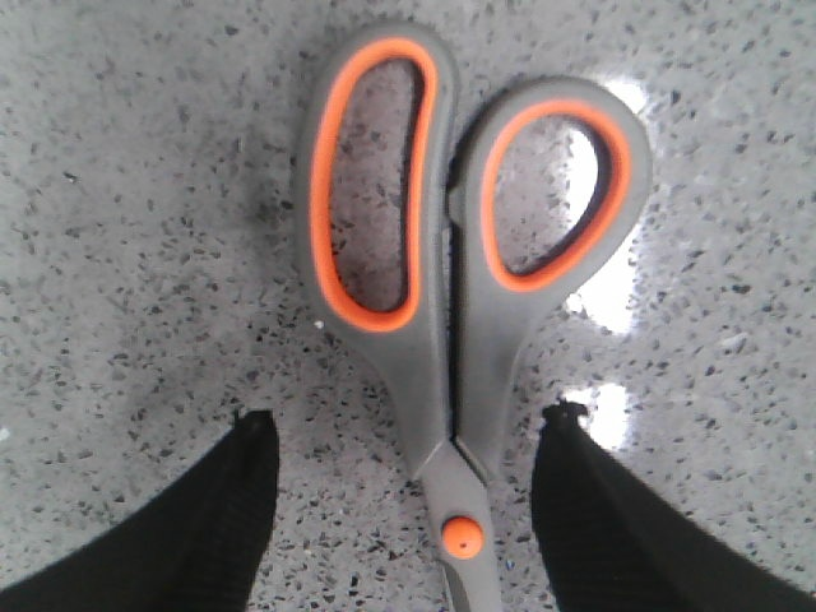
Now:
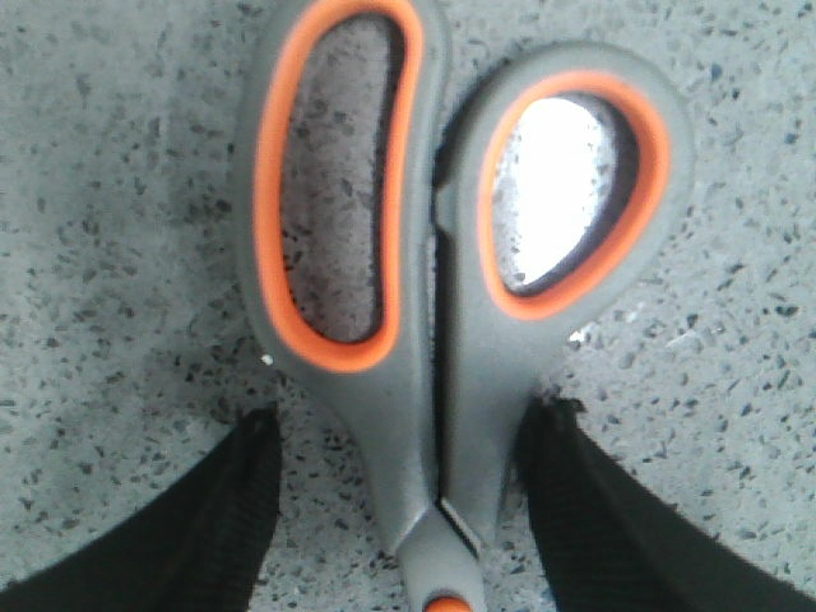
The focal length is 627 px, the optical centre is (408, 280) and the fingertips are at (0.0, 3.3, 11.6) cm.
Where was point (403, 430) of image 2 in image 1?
[424, 379]
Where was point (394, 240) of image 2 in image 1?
[416, 230]
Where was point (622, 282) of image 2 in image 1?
[598, 263]
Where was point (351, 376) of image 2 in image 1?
[383, 337]
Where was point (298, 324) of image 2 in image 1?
[343, 297]
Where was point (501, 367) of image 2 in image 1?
[502, 331]
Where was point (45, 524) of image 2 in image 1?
[147, 452]
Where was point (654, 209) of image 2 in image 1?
[620, 206]
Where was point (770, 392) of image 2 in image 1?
[730, 356]
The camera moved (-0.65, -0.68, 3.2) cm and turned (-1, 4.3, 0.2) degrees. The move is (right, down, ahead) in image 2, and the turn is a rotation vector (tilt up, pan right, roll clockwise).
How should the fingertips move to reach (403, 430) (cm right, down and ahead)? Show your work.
In image 1: (424, 379)
Lens distortion: small
With the camera's turn undone = (424, 379) rotated by (1, -4.3, -0.2) degrees = (377, 368)
Disparity in y = 368 - 430 = -62 px
Pixels from centre = 368 - 280 = 88 px
Depth = (focal length × move down - pixels from centre × move ahead) / disparity = (627 × (-0.68) - 88 × 3.2) / (-62) = (-426.36 - 281.6) / (-62) = -707.96 / (-62) = 11.4 cm
Right of the camera = (x - centre x) × depth / focal length = (403 - 408) × 11.4 / 627 = -0.1 cm
Down from the camera = (y - centre y) × depth / focal length = (430 - 280) × 11.4 / 627 = 2.7 cm
From the fingertips = (right, down, depth) - fingertips = (-0.1, 2.7, 11.4) - (0.0, 3.3, 11.6) = (-0.1, -0.6, -0.2) cm
If I closed now, would that point be between the fingertips? yes
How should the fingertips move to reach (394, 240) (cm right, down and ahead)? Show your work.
In image 1: (416, 230)
Lens distortion: small
With the camera's turn undone = (416, 230) rotated by (1, -4.3, -0.2) degrees = (369, 219)
Disparity in x = 369 - 394 = -25 px
Pixels from centre = 369 - 408 = -39 px
Depth = (focal length × move right - pixels from centre × move ahead) / disparity = (627 × (-0.65) - (-39) × 3.2) / (-25) = (-407.55 - (-124.8)) / (-25) = -282.75 / (-25) = 11.3 cm
Right of the camera = (x - centre x) × depth / focal length = (394 - 408) × 11.3 / 627 = -0.3 cm
Down from the camera = (y - centre y) × depth / focal length = (240 - 280) × 11.3 / 627 = -0.7 cm
From the fingertips = (right, down, depth) - fingertips = (-0.3, -0.7, 11.3) - (0.0, 3.3, 11.6) = (-0.3, -4.0, -0.3) cm
If I closed now, would that point be between the fingertips? no
